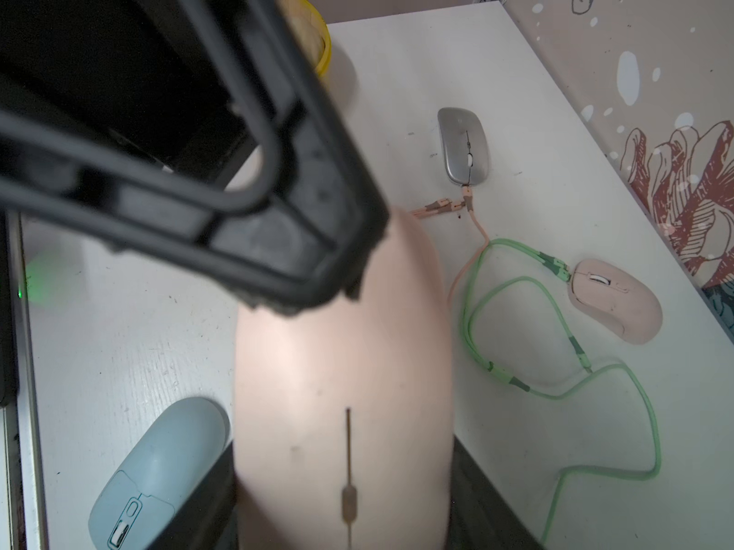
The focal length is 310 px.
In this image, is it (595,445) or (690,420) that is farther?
(690,420)

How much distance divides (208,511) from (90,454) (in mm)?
277

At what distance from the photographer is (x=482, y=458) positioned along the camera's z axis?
303mm

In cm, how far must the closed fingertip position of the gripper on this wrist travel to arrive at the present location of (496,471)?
27.1

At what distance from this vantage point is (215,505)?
65mm

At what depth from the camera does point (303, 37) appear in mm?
326

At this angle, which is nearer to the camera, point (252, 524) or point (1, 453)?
point (252, 524)

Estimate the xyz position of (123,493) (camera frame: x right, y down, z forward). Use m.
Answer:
(-0.176, 0.146, 0.211)

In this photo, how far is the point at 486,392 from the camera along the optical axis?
12.72 inches

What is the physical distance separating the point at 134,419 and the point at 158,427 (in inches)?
1.70

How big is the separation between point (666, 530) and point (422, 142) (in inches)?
17.78

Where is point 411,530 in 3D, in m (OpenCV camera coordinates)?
(0.010, 0.056, 0.074)

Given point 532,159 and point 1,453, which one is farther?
point 532,159

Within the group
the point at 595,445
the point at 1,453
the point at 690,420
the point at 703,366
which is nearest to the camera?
the point at 1,453

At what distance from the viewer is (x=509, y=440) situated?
313 millimetres

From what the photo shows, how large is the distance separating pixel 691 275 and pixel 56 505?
2.428 feet

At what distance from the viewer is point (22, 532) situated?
0.22 m

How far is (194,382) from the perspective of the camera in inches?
10.61

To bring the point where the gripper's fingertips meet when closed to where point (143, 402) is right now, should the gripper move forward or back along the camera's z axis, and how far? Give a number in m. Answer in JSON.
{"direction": "forward", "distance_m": 0.161}

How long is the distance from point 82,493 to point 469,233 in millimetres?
430

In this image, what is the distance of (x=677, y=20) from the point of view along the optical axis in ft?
1.30

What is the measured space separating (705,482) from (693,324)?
16.2 cm

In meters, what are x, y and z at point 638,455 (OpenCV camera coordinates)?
(0.273, 0.171, 0.336)

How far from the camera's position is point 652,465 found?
1.100 feet

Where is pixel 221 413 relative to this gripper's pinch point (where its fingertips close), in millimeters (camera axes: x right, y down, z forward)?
(-123, 65, 171)

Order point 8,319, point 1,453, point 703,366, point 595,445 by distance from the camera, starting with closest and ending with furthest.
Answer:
1. point 1,453
2. point 8,319
3. point 595,445
4. point 703,366

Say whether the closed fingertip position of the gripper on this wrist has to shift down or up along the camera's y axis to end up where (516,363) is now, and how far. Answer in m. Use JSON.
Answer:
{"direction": "down", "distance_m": 0.037}
